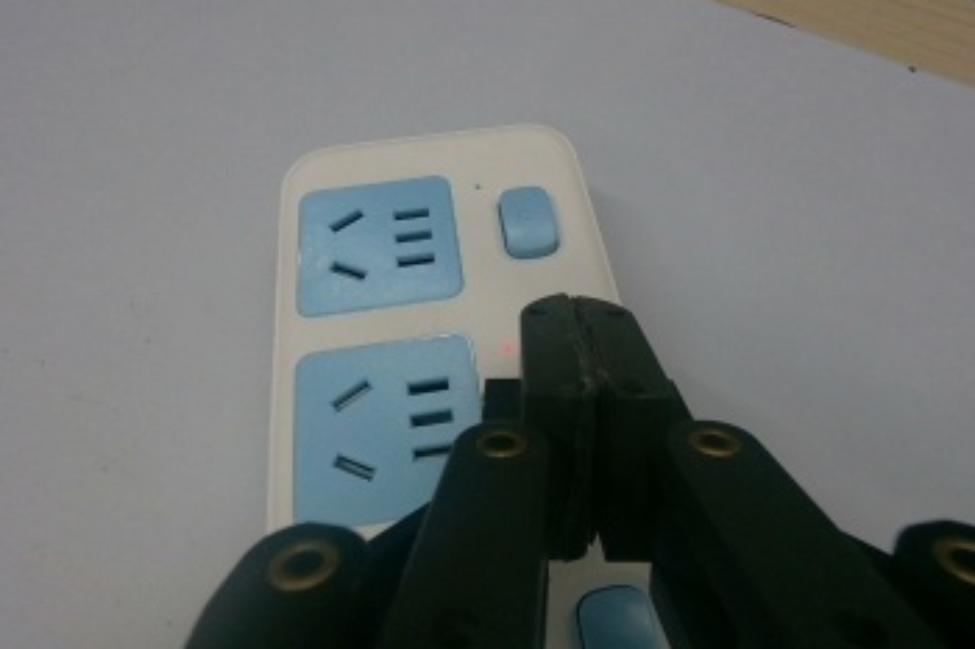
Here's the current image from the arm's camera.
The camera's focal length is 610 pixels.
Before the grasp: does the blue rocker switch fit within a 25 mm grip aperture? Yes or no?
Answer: yes
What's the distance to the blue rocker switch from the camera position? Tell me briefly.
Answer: Roughly 132 mm from the viewpoint.
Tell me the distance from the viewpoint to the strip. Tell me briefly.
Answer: Estimated at 132 mm.
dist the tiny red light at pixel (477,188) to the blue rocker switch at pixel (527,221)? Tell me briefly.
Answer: I get 17 mm.
